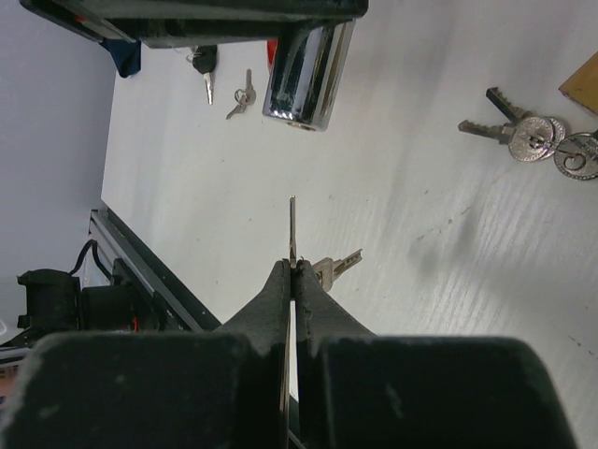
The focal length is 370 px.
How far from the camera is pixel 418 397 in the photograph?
0.103 ft

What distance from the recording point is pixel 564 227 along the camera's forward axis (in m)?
0.150

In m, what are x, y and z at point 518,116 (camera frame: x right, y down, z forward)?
(0.099, -0.049, 0.163)

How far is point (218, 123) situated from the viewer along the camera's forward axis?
0.363 metres

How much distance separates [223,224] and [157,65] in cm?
28.1

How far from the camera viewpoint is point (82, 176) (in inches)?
27.36

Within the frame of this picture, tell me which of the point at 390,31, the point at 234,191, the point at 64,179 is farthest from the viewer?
the point at 64,179

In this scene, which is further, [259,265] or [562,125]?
[259,265]

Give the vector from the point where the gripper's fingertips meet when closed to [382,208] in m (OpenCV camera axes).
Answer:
(0.052, -0.027, 0.068)

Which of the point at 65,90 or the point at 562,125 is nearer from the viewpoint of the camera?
the point at 562,125

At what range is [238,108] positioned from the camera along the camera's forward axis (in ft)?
1.093

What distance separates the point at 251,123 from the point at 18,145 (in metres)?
0.533

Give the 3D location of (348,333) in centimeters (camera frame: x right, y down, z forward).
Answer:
(1.0, 2.3, 7.7)

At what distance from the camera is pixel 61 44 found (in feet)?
1.996

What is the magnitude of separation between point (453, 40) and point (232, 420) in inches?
8.31

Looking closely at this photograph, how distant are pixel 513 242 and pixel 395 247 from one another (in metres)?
0.062

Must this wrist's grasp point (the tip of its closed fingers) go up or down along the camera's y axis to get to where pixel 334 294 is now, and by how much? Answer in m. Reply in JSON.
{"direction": "down", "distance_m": 0.029}

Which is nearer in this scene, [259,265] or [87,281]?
[259,265]

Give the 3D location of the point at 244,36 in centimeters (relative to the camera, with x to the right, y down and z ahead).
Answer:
(-2.0, -7.0, 13.4)

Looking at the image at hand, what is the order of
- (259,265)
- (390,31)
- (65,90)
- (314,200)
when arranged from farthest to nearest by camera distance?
(65,90) > (259,265) > (314,200) > (390,31)

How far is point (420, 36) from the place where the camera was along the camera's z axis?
20.1 centimetres

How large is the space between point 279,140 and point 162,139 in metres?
0.246

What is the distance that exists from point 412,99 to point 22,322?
17.28 inches

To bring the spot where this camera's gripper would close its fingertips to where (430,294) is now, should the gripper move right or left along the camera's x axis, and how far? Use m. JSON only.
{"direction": "right", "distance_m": 0.072}

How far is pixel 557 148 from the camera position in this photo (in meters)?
0.145

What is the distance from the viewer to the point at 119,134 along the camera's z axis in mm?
605

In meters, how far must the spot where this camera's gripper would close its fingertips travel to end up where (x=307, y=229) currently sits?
0.116
